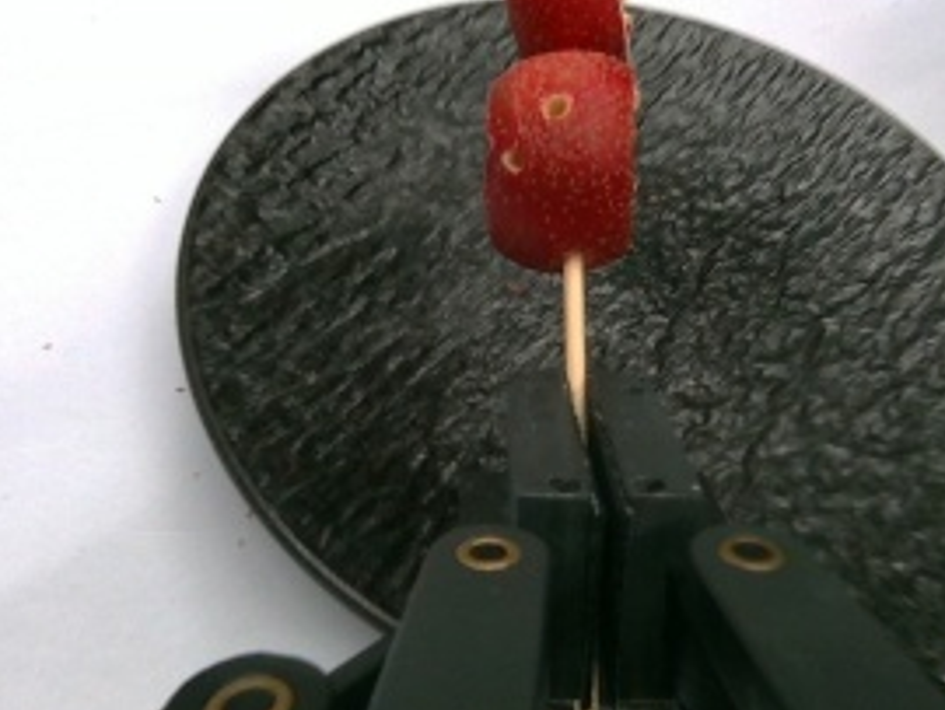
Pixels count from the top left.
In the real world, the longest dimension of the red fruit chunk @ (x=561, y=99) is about 1.2 inches.
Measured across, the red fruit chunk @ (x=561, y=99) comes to 0.8 inches.
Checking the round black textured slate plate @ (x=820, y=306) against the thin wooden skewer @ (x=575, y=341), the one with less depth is the thin wooden skewer.
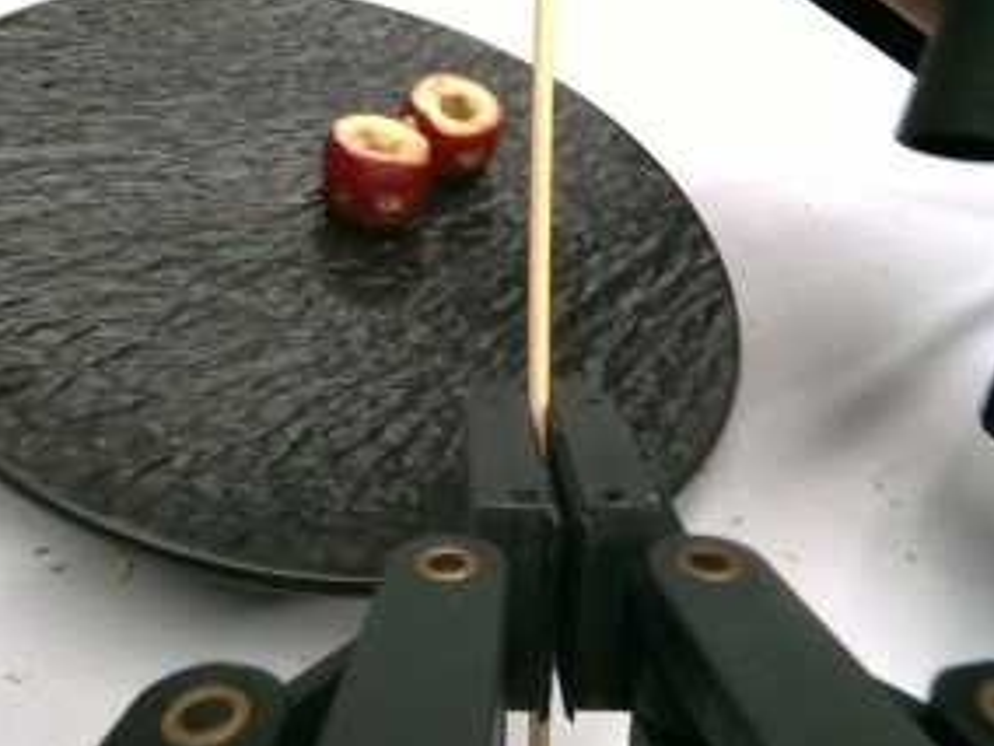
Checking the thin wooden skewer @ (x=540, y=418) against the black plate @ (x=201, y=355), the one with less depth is the thin wooden skewer.
